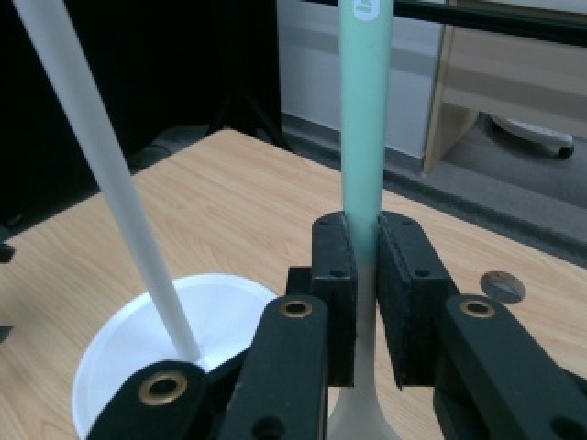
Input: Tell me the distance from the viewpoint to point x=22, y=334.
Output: 43.5cm.
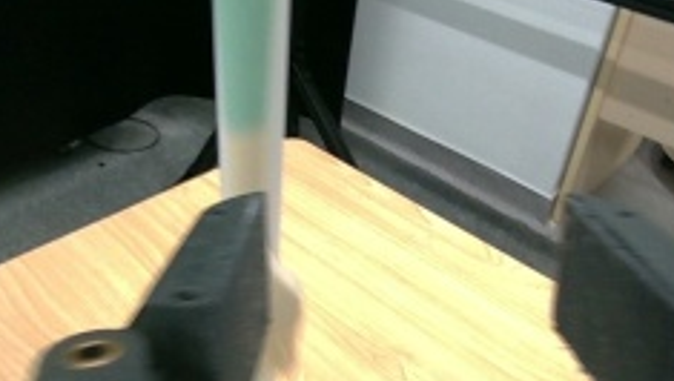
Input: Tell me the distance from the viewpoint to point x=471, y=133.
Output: 168.4cm.
